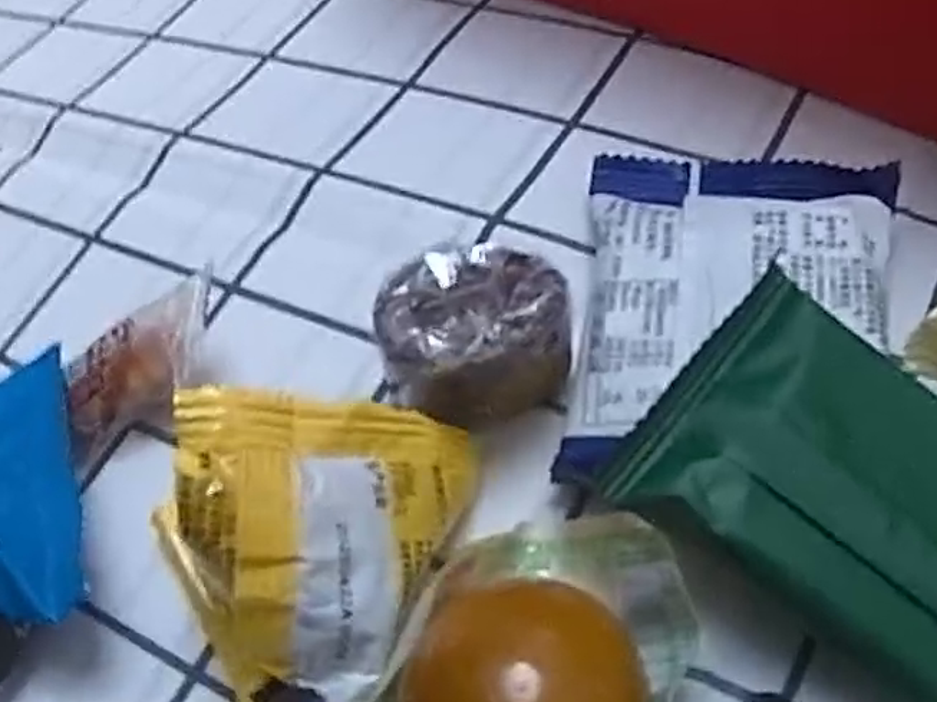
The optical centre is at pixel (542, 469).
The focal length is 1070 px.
What is the 3D position of the dark round cake relative to the camera, given as x, y, z in centimetres with axes x right, y up, z backward?
Answer:
(-1.0, 2.2, -18.1)
Determine the vector, in centimetres, from the camera's origin to the yellow packet, with components along x right, y up, z backward.
Answer:
(-3.3, -1.0, -16.0)
